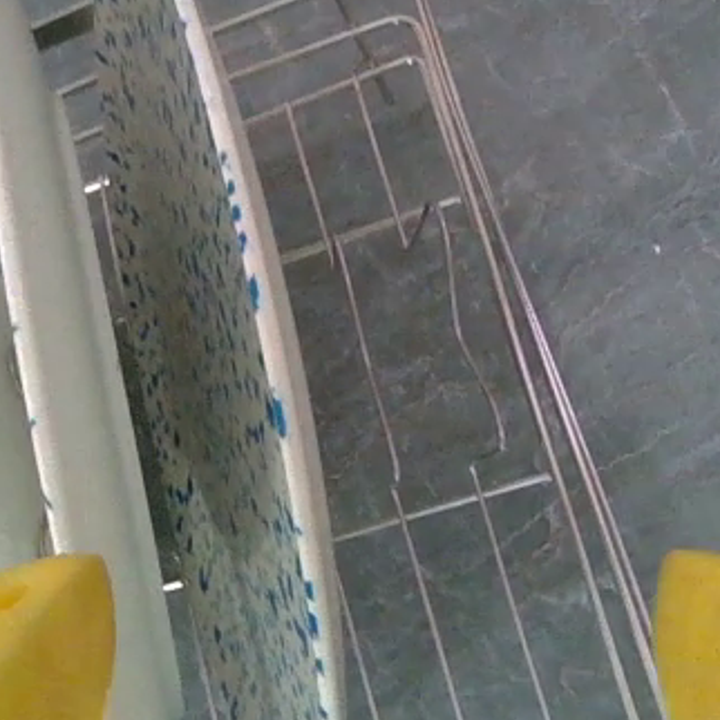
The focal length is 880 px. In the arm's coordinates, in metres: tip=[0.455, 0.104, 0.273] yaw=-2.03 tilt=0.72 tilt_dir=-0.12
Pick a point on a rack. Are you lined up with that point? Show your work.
Rack: pixel (472, 517)
Spot straight below the gripper: (568, 499)
Offset right in the picture ≈ -0.037 m
Offset up in the picture ≈ -0.007 m
Picture right, in the arm's axes = (cos(yaw), sin(yaw)) = (cos(-2.03), sin(-2.03)) = (-0.443, -0.896)
Picture up, in the arm's axes = (-sin(yaw), cos(yaw)) = (0.896, -0.443)
Move = offset right × picture right + offset up × picture up = -0.037 × (-0.443, -0.896) + (-0.007) × (0.896, -0.443) = (0.010, 0.036) m
New position = tip + move = (0.455, 0.104) + (0.010, 0.036) = (0.465, 0.140) m
Length of the move = √(0.010² + 0.036²) = 0.037 m
Lined up (within 0.02 m)? 0.037 ≥ 0.02, so no
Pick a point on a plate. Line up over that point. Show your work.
Plate: pixel (74, 394)
Spot straight below the gripper: (568, 499)
Offset right in the picture ≈ -0.059 m
Offset up in the picture ≈ 0.024 m
Picture right, in the arm's axes = (cos(yaw), sin(yaw)) = (cos(-2.03), sin(-2.03)) = (-0.443, -0.896)
Picture up, in the arm's axes = (-sin(yaw), cos(yaw)) = (0.896, -0.443)
Move = offset right × picture right + offset up × picture up = -0.059 × (-0.443, -0.896) + 0.024 × (0.896, -0.443) = (0.048, 0.042) m
New position = tip + move = (0.455, 0.104) + (0.048, 0.042) = (0.503, 0.146) m
Length of the move = √(0.048² + 0.042²) = 0.064 m
Lined up before the move (within 0.02 m)? 0.064 ≥ 0.02, so no
